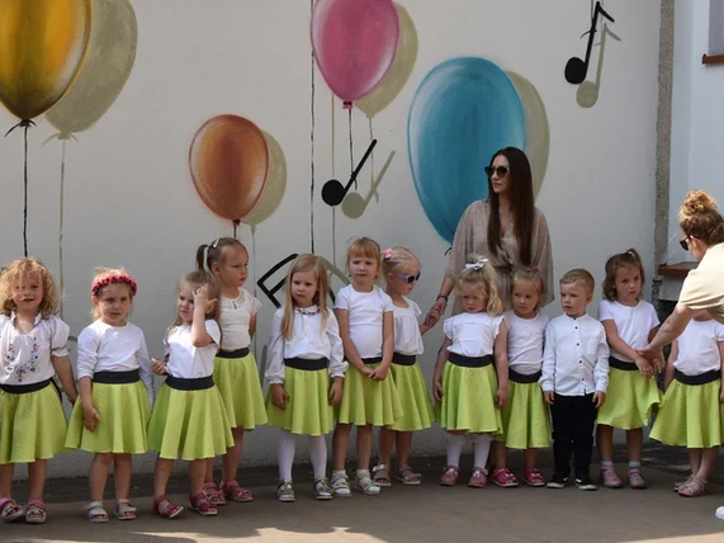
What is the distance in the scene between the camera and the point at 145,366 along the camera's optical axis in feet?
20.7

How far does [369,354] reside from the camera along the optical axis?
6.87 m

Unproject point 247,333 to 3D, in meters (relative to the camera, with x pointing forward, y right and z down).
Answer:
(6.55, -0.57, 0.31)

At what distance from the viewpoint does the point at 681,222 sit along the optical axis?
645 cm

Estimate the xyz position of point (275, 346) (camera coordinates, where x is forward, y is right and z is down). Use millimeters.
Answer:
(6683, -436, 383)

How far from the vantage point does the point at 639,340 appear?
715 centimetres

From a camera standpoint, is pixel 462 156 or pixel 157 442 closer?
pixel 157 442

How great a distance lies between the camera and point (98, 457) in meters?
6.19

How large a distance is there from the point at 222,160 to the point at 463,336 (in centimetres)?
170

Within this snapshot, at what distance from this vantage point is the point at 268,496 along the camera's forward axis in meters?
6.74

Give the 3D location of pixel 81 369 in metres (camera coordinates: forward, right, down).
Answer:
(6.15, -1.30, 0.46)

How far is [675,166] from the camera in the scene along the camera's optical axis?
8940 mm

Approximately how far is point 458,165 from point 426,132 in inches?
12.0

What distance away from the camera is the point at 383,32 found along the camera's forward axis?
7922 mm

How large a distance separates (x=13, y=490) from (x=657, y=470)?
3.62 meters

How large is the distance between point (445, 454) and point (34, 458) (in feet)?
9.57

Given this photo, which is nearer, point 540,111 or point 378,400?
point 378,400

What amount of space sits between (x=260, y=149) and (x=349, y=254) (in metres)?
0.95

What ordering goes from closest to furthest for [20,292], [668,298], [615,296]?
1. [20,292]
2. [615,296]
3. [668,298]

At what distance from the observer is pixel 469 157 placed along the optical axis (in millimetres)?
8228

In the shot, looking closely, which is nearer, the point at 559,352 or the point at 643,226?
the point at 559,352

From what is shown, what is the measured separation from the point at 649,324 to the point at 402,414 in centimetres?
147

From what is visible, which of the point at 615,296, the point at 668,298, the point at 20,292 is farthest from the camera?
the point at 668,298
